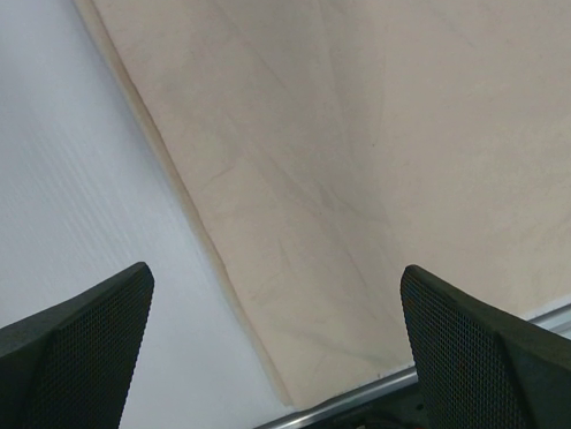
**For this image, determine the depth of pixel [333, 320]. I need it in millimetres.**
I'd estimate 325 mm.

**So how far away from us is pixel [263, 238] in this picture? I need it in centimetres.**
I'd estimate 29.5 cm.

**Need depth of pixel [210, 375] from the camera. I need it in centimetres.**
Somewhere near 32.5 cm.

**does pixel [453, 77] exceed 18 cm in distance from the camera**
yes

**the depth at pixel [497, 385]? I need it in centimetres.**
I'd say 8.6 cm.

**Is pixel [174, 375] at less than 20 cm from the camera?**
no

